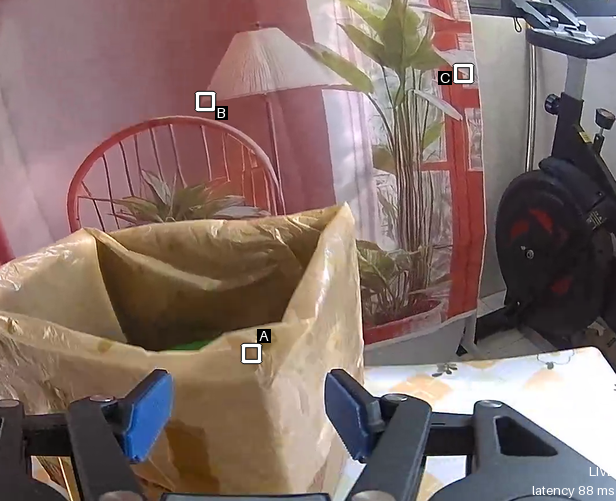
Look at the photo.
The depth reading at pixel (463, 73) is 868 millimeters.
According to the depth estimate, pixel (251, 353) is 187 millimeters from the camera.
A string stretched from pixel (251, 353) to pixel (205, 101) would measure 639 millimeters.
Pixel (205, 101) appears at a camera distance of 722 millimeters.
